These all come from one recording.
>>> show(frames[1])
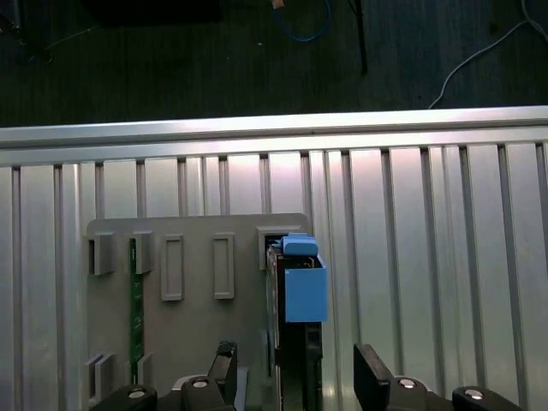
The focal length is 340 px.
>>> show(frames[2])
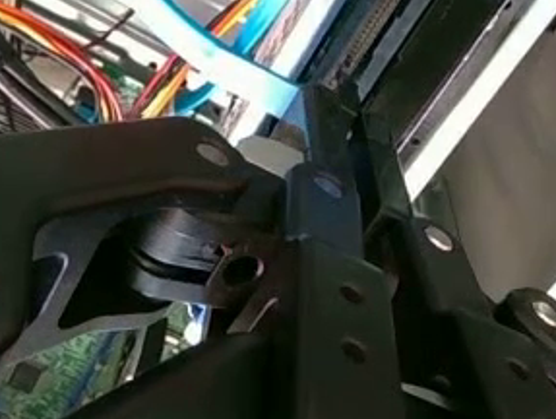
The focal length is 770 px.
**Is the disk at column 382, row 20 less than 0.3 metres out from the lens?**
Yes.

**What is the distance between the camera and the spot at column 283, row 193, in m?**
0.120

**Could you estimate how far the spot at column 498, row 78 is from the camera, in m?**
0.162

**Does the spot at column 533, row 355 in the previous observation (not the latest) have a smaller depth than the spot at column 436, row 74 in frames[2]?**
No.

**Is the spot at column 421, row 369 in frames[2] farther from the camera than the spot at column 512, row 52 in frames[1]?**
No.

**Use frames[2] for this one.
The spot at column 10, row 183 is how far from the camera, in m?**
0.088

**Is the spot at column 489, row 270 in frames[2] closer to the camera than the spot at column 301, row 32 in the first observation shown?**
Yes.

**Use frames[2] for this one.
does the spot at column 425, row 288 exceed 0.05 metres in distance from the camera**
Yes.

